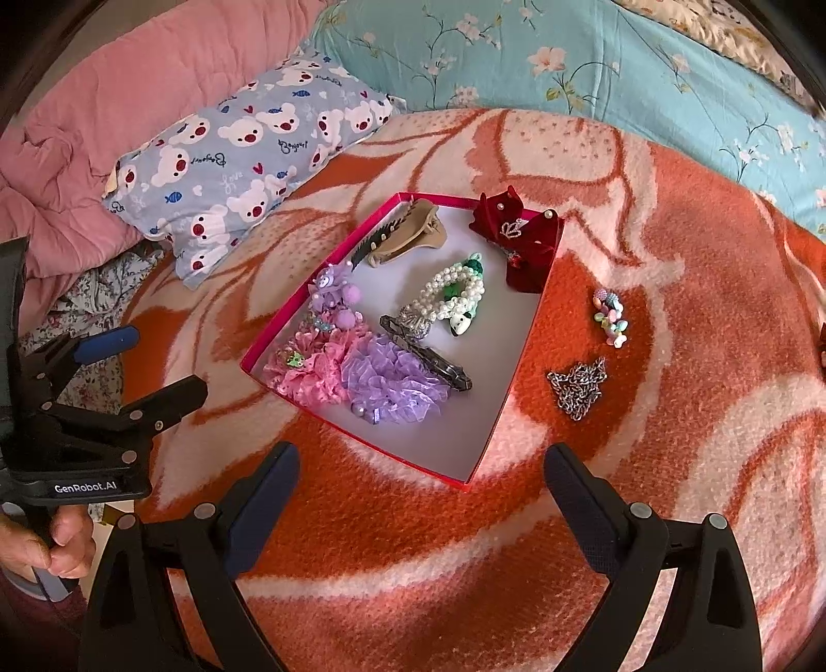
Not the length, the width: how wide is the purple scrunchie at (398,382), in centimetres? 7.0 centimetres.
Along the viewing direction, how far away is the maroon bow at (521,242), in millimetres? 272 millimetres.
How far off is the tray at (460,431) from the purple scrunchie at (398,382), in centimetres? 5.2 centimetres.
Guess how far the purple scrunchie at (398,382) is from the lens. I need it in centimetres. 20.5 centimetres.
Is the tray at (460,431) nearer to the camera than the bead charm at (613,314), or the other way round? The tray.
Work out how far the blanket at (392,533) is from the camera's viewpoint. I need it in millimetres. 181 millimetres.
